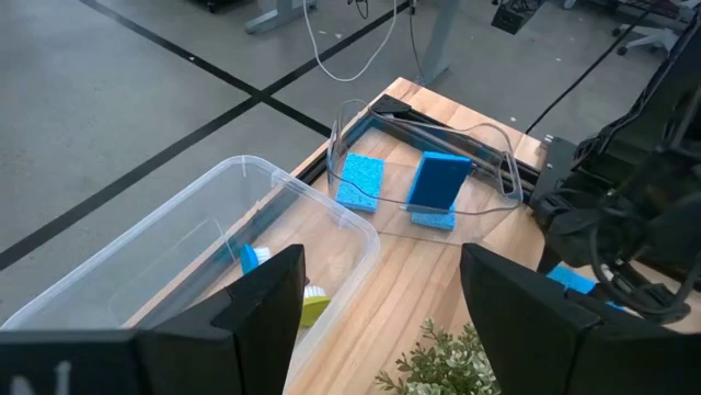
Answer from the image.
### Is the surface at (x=471, y=201) at less than 90 centimetres from the camera?
Yes

### Camera distance of the surface at (x=214, y=248) in centimeters?
41.5 centimetres

### Please estimate how far the surface at (x=83, y=259) lies from the surface at (x=471, y=201). (in centimeters)
138.2 centimetres

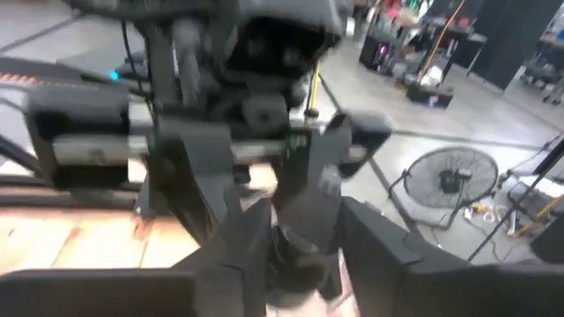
### Is the surface at (x=368, y=58) at less than 900 centimetres from the camera?
Yes

### Camera distance of the surface at (x=477, y=203) in centimeters?
227.8 centimetres

### Please estimate how far the surface at (x=233, y=248) lies from the surface at (x=368, y=58). (in centimeters)
532.3 centimetres

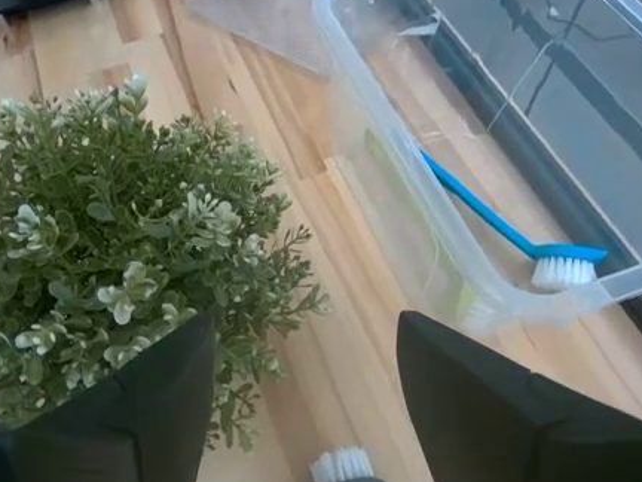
### Is the surface at (x=171, y=430) at less than 10 centimetres from the camera?
Yes

### Camera distance of the surface at (x=467, y=280) in centimeters?
23.2 centimetres

### Please estimate how far the surface at (x=66, y=91) lies from the surface at (x=247, y=391). (in centimeters)
39.4 centimetres

